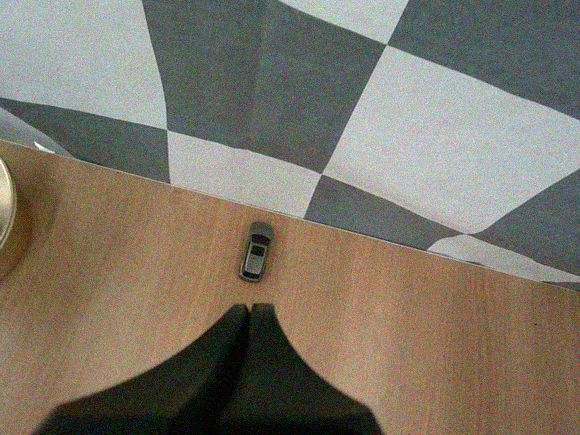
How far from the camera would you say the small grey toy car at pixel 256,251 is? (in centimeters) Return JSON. {"value_cm": 37.2}
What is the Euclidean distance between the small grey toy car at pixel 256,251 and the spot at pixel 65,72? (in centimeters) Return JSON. {"value_cm": 23.4}
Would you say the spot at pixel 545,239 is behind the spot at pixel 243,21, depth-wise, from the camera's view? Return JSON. {"value": true}
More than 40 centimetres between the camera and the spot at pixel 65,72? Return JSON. {"value": false}
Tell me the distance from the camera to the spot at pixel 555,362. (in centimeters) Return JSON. {"value_cm": 41.4}
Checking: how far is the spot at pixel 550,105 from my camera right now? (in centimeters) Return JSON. {"value_cm": 20.9}
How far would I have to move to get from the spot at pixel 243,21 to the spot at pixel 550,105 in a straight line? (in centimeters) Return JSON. {"value_cm": 19.5}
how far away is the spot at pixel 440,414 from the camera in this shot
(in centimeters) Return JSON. {"value_cm": 37.6}
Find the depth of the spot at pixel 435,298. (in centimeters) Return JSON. {"value_cm": 41.4}
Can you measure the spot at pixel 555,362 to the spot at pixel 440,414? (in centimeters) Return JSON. {"value_cm": 16.2}
